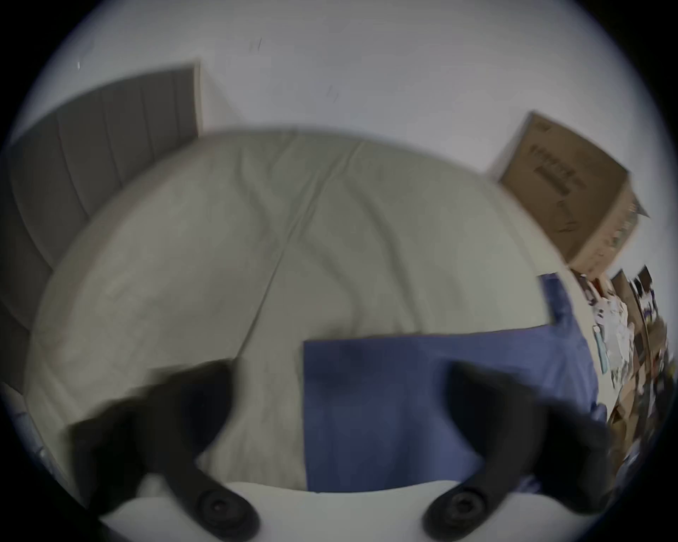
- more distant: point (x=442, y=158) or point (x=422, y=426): point (x=442, y=158)
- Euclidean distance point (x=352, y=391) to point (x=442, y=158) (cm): 90.6
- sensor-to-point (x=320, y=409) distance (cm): 12.9
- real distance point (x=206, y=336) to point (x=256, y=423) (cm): 8.7
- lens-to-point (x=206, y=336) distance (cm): 14.9
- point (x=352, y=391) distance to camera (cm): 13.5
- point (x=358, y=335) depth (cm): 17.5
